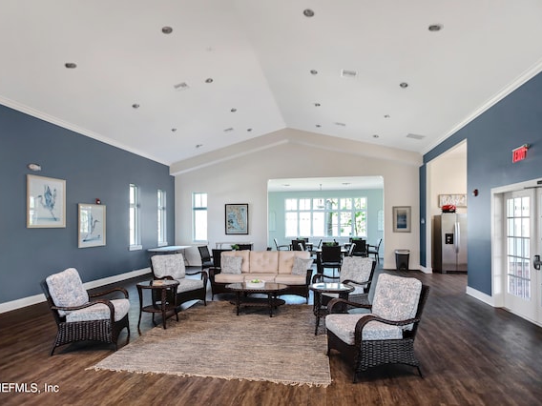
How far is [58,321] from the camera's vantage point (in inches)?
155

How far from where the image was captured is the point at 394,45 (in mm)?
4861

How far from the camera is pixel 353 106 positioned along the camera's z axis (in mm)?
7622

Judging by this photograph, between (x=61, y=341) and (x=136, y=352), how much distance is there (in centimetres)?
81

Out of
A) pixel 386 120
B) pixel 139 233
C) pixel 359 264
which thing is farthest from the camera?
pixel 139 233

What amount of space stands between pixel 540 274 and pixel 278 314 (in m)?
3.61

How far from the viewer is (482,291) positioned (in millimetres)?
6507

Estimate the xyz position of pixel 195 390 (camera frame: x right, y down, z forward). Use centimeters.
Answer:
(-64, 159, 309)

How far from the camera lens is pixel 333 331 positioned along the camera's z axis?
12.2 ft

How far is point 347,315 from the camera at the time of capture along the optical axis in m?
3.90

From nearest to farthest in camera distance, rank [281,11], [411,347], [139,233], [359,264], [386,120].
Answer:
[411,347] → [281,11] → [359,264] → [386,120] → [139,233]

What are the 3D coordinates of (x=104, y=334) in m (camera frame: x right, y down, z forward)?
(-1.82, 1.43, 3.95)

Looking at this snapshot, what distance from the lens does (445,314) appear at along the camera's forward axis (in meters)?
5.62

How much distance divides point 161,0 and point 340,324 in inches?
163

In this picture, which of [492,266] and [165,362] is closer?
[165,362]

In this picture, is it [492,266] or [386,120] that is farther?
[386,120]

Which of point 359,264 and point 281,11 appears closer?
point 281,11

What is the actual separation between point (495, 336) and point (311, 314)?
2368 mm

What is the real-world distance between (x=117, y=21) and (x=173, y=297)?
12.6 feet

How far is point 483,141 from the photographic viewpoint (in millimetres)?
6452

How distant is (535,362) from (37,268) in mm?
7153

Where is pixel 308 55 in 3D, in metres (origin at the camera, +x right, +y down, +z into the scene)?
(0.58, -2.29, 5.71)

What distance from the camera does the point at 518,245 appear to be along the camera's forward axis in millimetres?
5605
